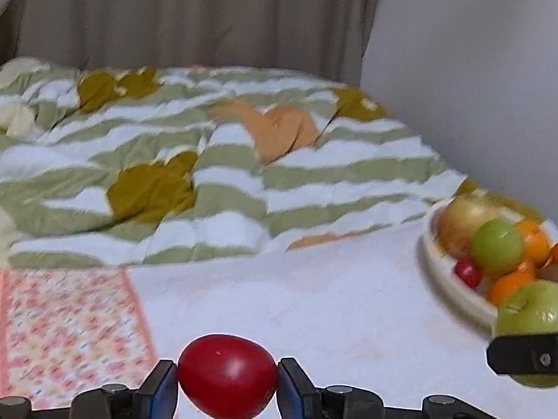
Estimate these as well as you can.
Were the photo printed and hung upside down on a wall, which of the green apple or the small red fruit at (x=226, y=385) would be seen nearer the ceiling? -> the small red fruit
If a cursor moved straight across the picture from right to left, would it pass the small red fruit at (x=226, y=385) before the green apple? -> no
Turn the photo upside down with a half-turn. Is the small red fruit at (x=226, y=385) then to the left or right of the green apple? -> right
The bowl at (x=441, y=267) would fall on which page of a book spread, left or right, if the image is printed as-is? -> right
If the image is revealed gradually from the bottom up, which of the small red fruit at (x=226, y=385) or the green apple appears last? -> the green apple
